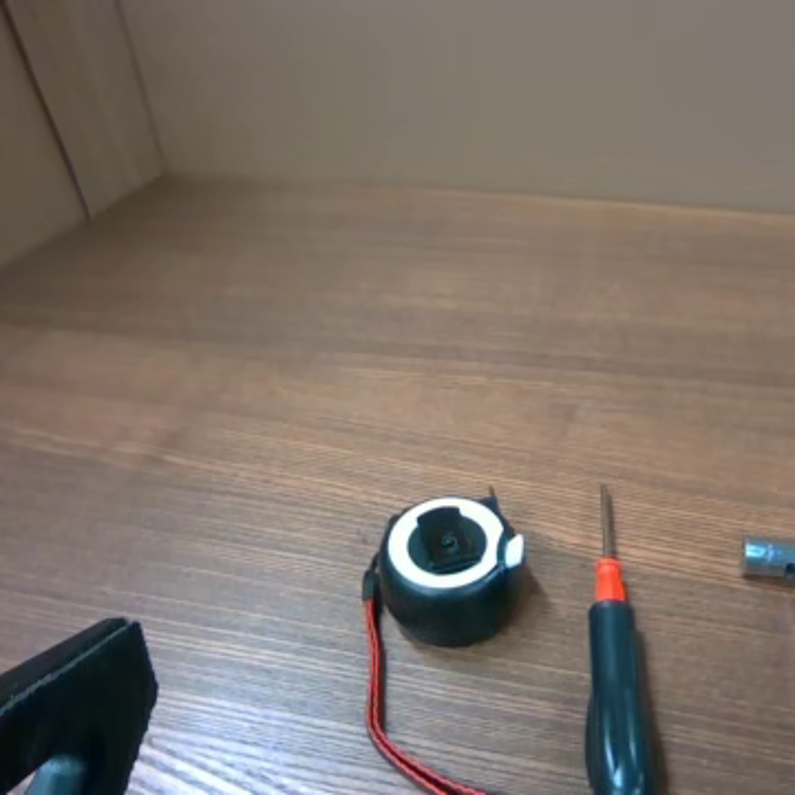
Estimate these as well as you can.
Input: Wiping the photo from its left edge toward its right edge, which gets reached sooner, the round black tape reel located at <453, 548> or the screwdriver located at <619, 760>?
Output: the round black tape reel
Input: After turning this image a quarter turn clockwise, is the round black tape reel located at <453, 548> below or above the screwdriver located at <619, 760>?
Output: above
